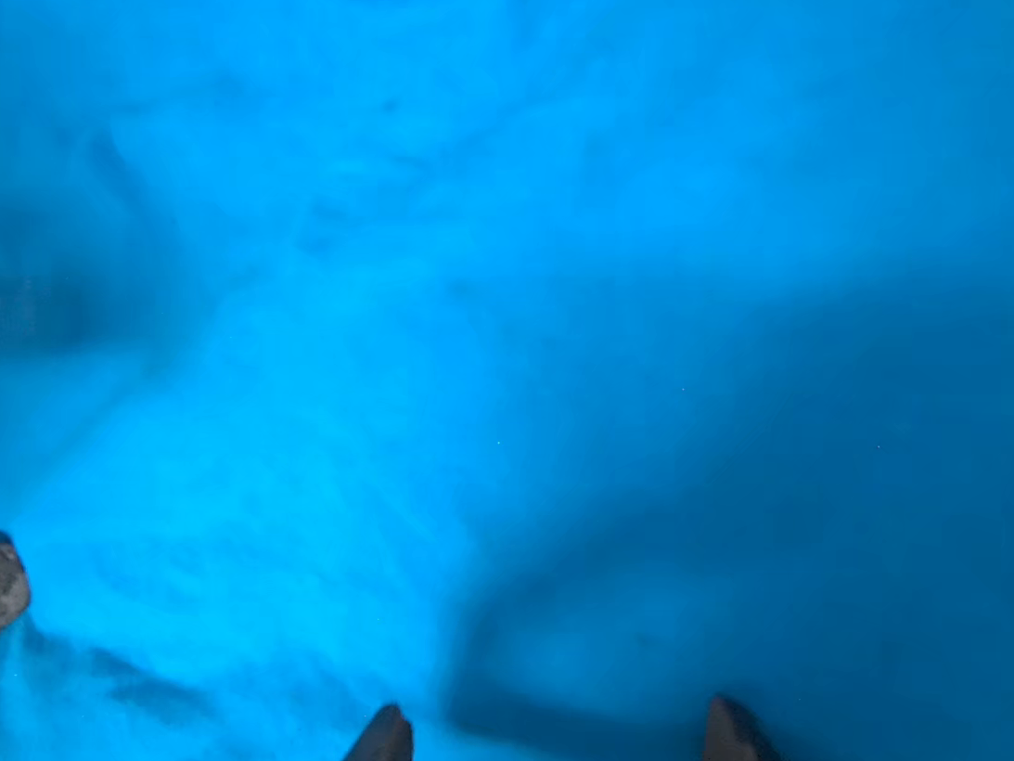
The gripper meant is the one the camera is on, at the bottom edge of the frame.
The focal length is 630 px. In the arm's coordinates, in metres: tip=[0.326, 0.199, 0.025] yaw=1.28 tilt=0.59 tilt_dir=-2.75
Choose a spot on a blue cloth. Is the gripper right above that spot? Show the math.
Blue cloth: pixel (658, 264)
Where the gripper would land: (568, 710)
Error right in the image ≈ 0.016 m
Error up in the image ≈ 0.066 m
Image right, in the arm's axes = (cos(yaw), sin(yaw)) = (cos(1.28), sin(1.28)) = (0.287, 0.958)
Image up, in the arm's axes = (-sin(yaw), cos(yaw)) = (-0.958, 0.287)
Move = error right × image right + error up × image up = 0.016 × (0.287, 0.958) + 0.066 × (-0.958, 0.287) = (-0.059, 0.034) m
Goal = tip + move = (0.326, 0.199) + (-0.059, 0.034) = (0.267, 0.233) m
Distance to move = √((-0.059)² + 0.034²) = 0.068 m
Lined up (within 0.02 m)? 0.068 ≥ 0.02, so no
